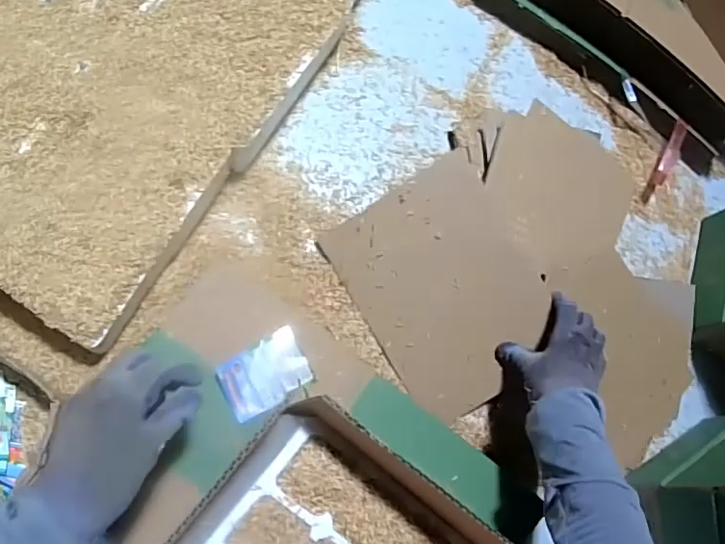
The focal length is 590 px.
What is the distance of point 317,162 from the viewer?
654 millimetres

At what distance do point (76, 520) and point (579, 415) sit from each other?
1.341ft

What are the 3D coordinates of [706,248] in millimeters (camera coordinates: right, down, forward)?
(493, -31, 735)

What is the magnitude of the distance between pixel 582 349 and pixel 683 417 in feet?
1.027

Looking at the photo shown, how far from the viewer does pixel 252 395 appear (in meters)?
0.524

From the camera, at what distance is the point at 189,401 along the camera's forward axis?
1.309ft

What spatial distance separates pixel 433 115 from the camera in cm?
70.9

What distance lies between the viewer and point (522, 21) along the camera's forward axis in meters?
0.771

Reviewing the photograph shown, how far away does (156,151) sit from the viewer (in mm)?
533

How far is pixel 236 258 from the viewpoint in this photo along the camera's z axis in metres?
0.596

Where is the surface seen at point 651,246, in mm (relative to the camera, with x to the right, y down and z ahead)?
(406, -33, 754)

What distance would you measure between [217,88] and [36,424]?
370 mm

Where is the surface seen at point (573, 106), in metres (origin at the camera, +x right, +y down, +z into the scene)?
(0.303, -0.226, 0.770)

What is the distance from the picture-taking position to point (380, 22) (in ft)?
2.380

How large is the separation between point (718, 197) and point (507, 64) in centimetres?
41.0

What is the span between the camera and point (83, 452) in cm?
32.4
